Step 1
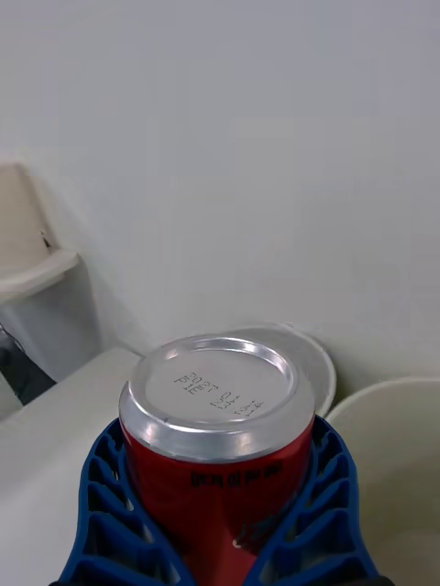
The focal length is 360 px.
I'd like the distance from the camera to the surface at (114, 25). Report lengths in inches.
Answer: around 16.6 in
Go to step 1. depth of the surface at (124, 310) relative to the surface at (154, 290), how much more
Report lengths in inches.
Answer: around 5.9 in
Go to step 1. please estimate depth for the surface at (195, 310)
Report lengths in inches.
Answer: around 24.0 in
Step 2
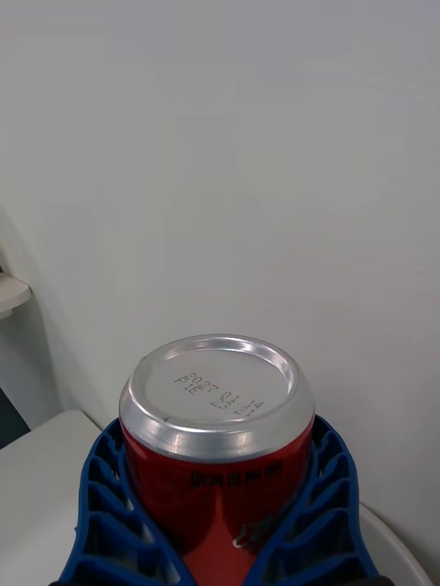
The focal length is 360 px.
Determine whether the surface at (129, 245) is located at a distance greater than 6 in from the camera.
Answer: yes
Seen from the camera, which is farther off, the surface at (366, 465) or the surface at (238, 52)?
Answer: the surface at (366, 465)
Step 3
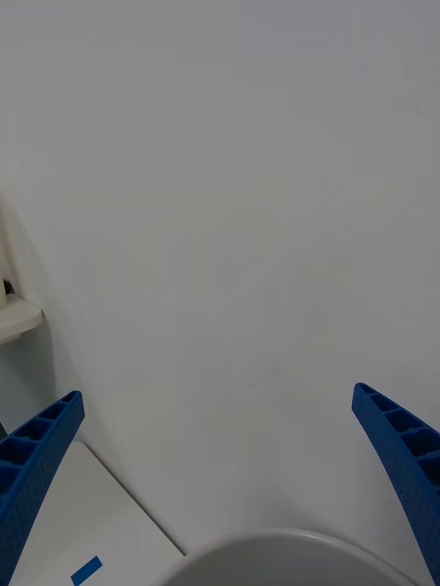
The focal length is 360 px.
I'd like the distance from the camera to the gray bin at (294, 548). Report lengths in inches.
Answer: around 9.6 in
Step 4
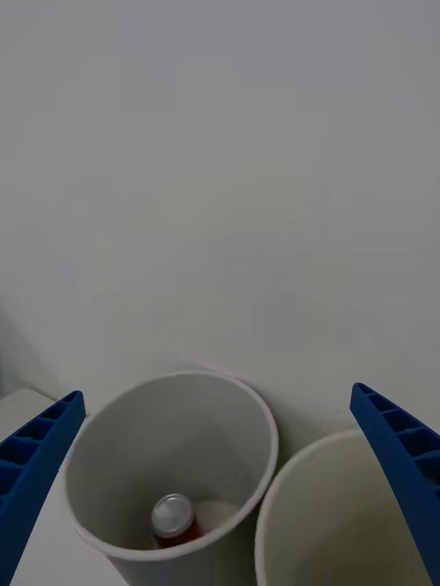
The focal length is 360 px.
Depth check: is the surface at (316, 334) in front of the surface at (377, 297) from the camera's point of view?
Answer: no
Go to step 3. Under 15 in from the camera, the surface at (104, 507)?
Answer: no
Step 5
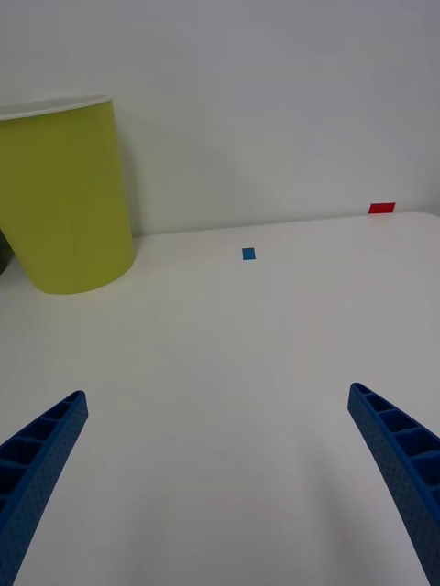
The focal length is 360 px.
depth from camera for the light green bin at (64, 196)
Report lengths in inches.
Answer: around 16.5 in
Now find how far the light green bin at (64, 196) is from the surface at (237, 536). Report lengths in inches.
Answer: around 15.1 in
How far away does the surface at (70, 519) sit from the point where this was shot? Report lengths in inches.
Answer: around 9.9 in
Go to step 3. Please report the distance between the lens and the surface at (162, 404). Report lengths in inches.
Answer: around 15.4 in
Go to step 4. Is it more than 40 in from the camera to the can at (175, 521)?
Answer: no
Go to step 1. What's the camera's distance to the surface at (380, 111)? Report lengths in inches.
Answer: around 10.7 in
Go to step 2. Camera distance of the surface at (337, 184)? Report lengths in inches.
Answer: around 6.4 in
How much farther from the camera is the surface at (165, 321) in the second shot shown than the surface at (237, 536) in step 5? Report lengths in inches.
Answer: 3.9 in
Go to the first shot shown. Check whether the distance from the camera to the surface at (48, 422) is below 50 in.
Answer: yes
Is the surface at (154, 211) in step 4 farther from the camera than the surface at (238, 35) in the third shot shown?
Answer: yes
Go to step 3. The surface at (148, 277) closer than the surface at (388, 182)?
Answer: no
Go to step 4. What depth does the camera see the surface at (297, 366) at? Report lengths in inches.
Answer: around 14.0 in
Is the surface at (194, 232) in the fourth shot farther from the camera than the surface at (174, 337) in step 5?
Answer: no
